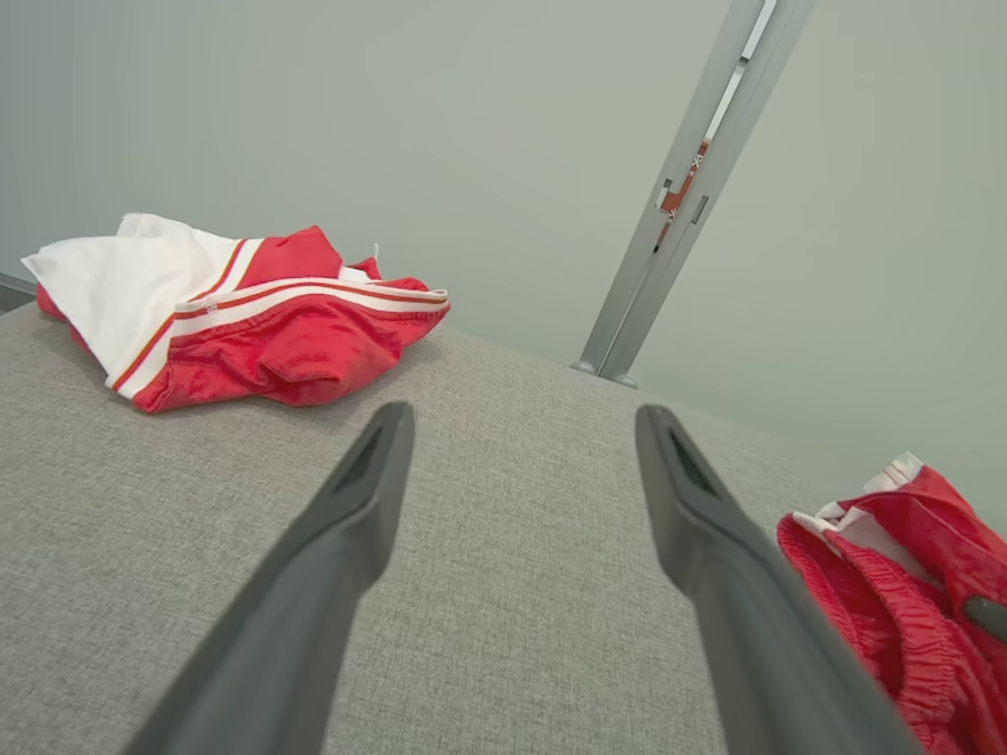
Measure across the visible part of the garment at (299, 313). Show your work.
True span ≈ 23.7 cm
Edges: (47, 313), (445, 313)
Span in pixels = 445 - 47 = 398 px
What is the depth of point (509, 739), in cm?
19.5
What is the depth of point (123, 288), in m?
0.288
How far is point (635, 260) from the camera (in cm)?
72.1
